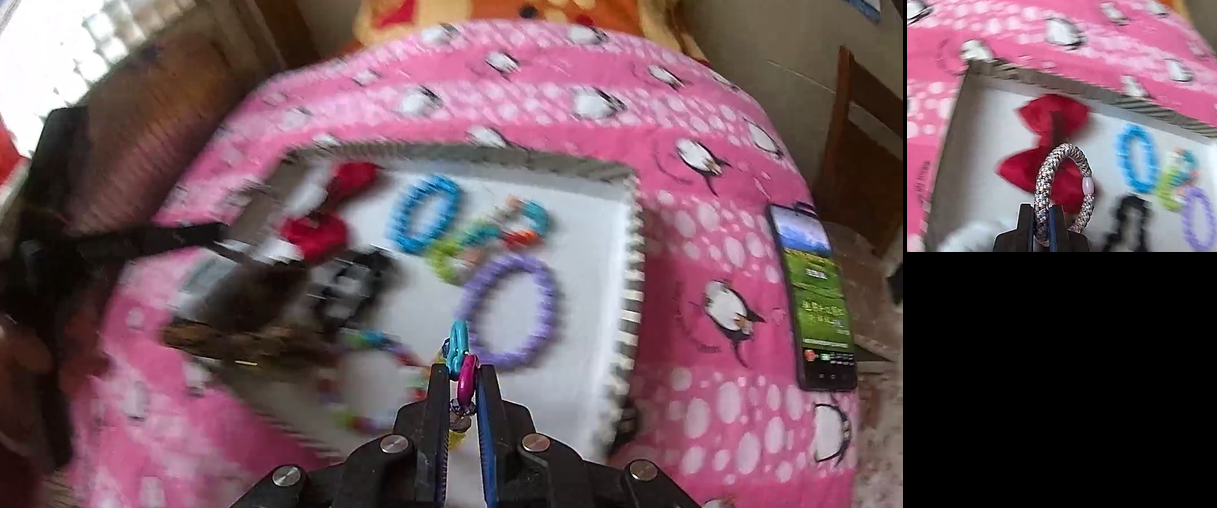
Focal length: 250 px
Measured from the camera, the black scrunchie seen at <1131, 230> is 20.6 cm away.
In this image, the depth of the spot at <988, 114> is roughly 21.7 cm.
distance from the red bow seen at <1046, 139> to the spot at <1129, 83> is roughly 16.2 cm
Relative to the camera, the spot at <1140, 156> is deeper than the red bow seen at <1046, 139> by 4.9 cm.
Depth-wise, the spot at <1061, 62> exceeds the spot at <1065, 179> by 9.2 cm.
The picture puts the spot at <1014, 95> at a depth of 23.8 cm.
Measured in 3D, the distance from the spot at <1061, 62> to the black scrunchie seen at <1131, 230> is 19.4 cm.
